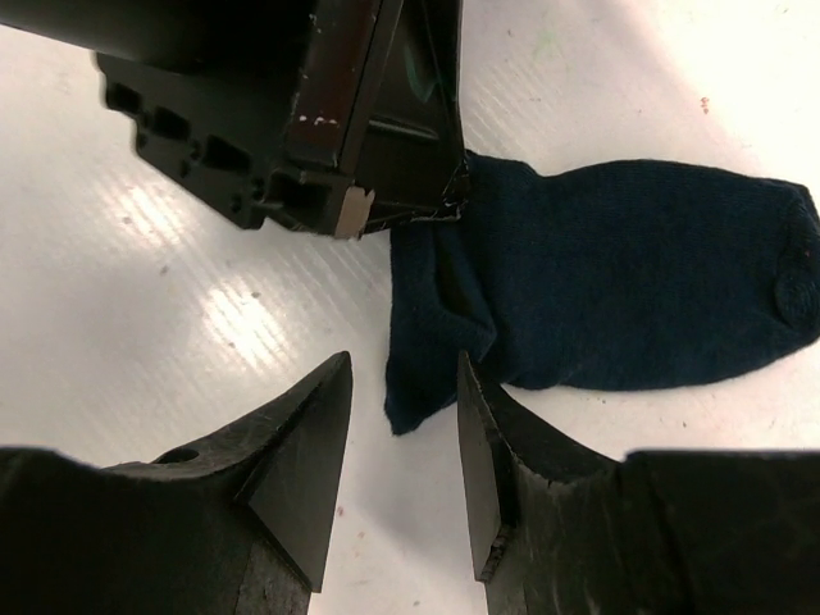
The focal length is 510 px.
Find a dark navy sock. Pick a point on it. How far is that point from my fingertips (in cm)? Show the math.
Where the fingertips would meet: at (402, 367), depth ≈ 14.9 cm
Dark navy sock: at (631, 274), depth ≈ 17.4 cm
Forward = object depth − fingertip depth = 17.4 − 14.9 = 2.5 cm
Right of the fingertips ≈ 7.8 cm
Down from the fingertips ≈ -2.9 cm
Distance = √(forward² + right² + down²) = √(2.5² + 7.8² + (-2.9)²) = 8.7 cm
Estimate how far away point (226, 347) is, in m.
0.183
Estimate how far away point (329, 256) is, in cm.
18.3
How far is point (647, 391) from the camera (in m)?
0.187
